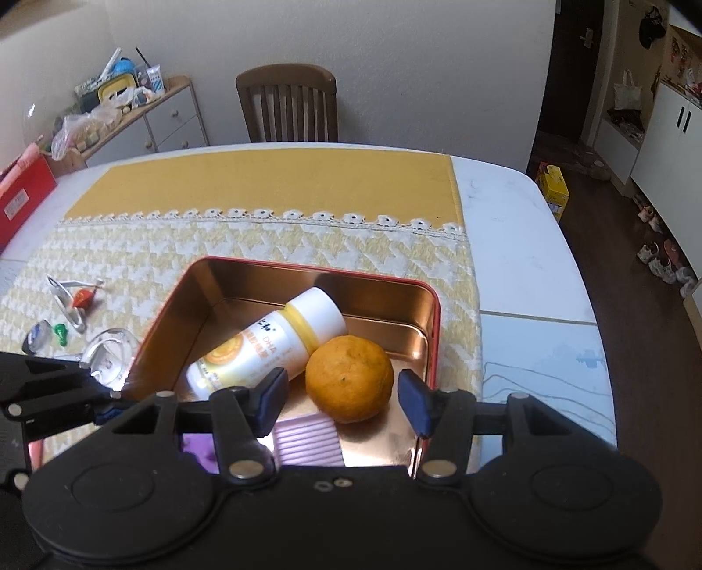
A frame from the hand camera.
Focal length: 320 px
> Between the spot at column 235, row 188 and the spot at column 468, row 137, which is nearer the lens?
It's the spot at column 235, row 188.
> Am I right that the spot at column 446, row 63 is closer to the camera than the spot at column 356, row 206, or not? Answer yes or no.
No.
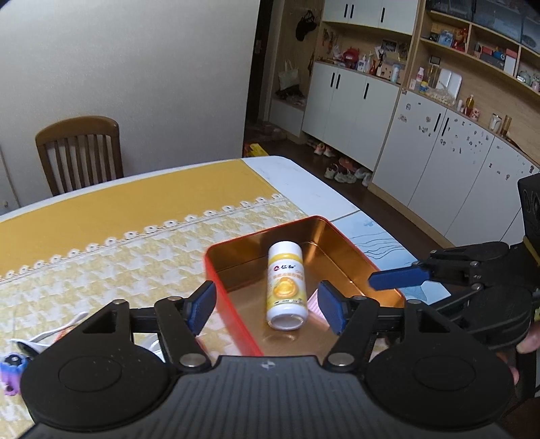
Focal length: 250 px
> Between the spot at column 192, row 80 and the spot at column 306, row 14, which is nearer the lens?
It's the spot at column 192, row 80.
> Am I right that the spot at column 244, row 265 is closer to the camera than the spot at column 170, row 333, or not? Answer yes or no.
No.
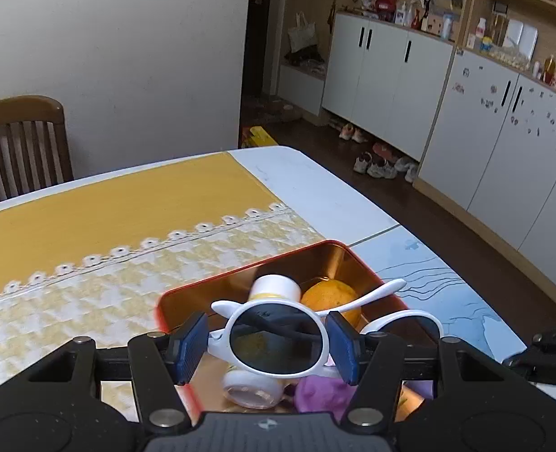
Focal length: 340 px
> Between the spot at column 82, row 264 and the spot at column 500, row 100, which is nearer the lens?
It's the spot at column 82, row 264.
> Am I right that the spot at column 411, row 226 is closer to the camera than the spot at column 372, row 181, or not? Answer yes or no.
Yes.
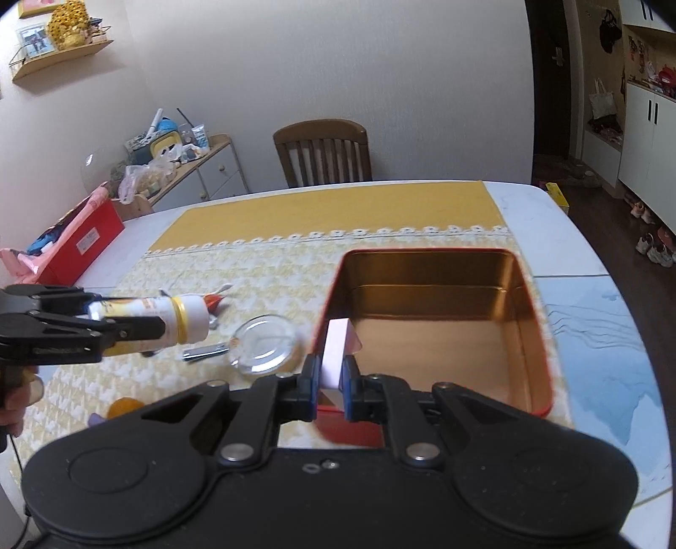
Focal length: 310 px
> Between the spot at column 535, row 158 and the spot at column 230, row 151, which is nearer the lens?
It's the spot at column 230, row 151.
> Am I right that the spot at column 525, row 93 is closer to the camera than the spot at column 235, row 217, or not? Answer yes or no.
No.
